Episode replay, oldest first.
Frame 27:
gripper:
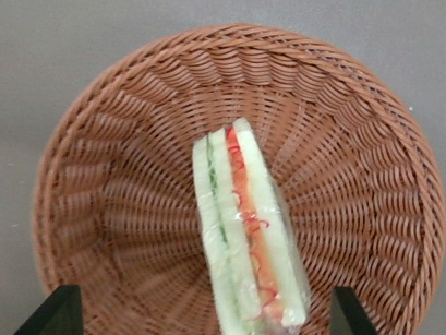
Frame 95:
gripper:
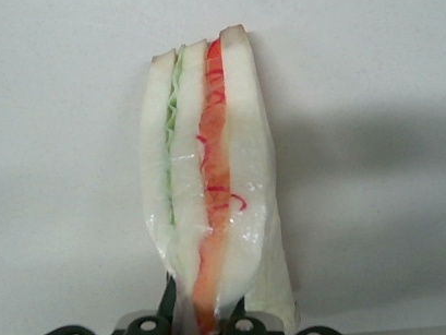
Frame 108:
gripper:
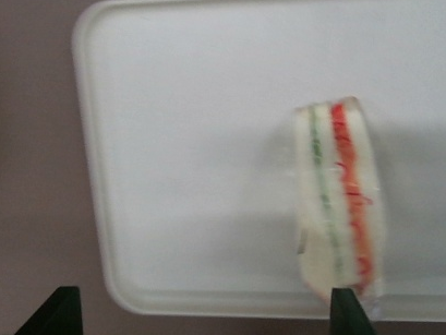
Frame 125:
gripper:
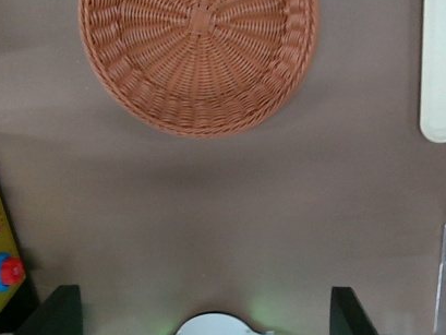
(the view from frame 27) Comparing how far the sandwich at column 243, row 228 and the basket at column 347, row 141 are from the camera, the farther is the basket.
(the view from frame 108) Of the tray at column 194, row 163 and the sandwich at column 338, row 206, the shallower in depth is the sandwich.
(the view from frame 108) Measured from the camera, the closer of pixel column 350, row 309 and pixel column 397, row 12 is pixel column 350, row 309.
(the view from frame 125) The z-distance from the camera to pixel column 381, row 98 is 58.9 centimeters.
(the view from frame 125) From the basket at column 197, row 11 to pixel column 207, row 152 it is 20.1 centimeters.
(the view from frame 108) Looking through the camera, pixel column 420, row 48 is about 30.0 centimeters away.
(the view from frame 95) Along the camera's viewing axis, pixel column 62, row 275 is 24.5 centimeters out.
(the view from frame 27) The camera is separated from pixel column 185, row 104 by 32.5 centimeters.
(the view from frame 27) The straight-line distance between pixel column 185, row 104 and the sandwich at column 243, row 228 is 11.8 centimeters.
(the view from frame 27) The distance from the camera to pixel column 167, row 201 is 33.6 centimeters.
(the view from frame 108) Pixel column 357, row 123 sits 31.0 centimeters from the camera.
